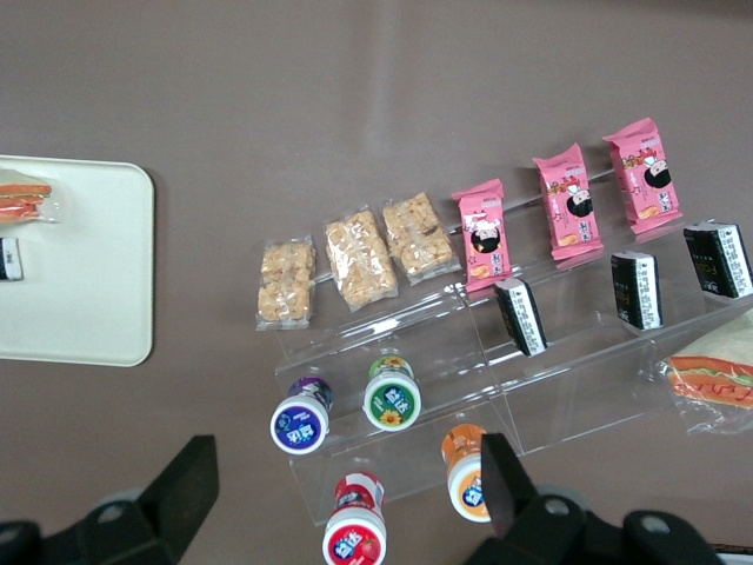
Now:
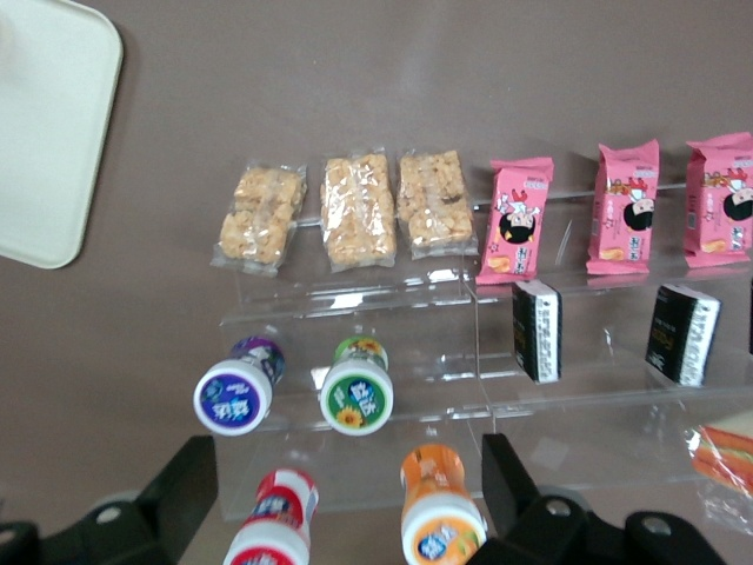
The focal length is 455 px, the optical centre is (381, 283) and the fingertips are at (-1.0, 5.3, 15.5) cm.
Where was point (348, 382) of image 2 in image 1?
[382, 390]
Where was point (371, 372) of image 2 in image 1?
[398, 379]
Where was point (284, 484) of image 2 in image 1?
[354, 483]
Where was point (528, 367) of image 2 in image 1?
[520, 346]
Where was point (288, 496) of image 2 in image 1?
[359, 490]
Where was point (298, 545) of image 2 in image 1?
[375, 520]
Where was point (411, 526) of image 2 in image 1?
[454, 483]
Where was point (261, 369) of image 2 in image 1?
[315, 398]
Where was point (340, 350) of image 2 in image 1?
[372, 370]
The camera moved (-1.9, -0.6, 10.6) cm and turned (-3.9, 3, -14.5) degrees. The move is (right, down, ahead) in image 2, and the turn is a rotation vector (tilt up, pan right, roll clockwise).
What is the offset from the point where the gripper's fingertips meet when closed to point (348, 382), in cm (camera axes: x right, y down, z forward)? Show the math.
In image 1: (382, 390)
Lens distortion: small
Corrected for the turn = (382, 390) rotated by (3.9, -3, 14.5) degrees = (336, 352)
Disparity in y = 352 - 382 = -30 px
Pixels from centre = 352 - 283 = 69 px
Depth = (focal length * move down - pixels from centre * move ahead) / disparity = (455 * (-0.6) - 69 * 10.6) / (-30) = (-273 - 731.4) / (-30) = -1004.4 / (-30) = 33.5 cm
Right of the camera = (x - centre x) * depth / focal length = (348 - 381) * 33.5 / 455 = -2.4 cm
Down from the camera = (y - centre y) * depth / focal length = (382 - 283) * 33.5 / 455 = 7.3 cm
Offset = (right, down, depth) - fingertips = (-2.4, 7.3, 33.5) - (-1.0, 5.3, 15.5) = (-1.4, 2.0, 18.0) cm
Between the fingers? no
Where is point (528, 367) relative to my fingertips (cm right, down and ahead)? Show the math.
In image 1: (520, 346)
Lens distortion: small
Corrected for the turn = (520, 346) rotated by (3.9, -3, 14.5) degrees = (478, 343)
Disparity in x = 478 - 528 = -50 px
Pixels from centre = 478 - 381 = 97 px
Depth = (focal length * move right - pixels from centre * move ahead) / disparity = (455 * (-1.9) - 97 * 10.6) / (-50) = (-864.5 - 1028.2) / (-50) = -1892.7 / (-50) = 37.9 cm
Right of the camera: about 12.3 cm
Down from the camera: about 7.1 cm
Offset = (right, down, depth) - fingertips = (12.3, 7.1, 37.9) - (-1.0, 5.3, 15.5) = (13.3, 1.8, 22.4) cm
Between the fingers? no
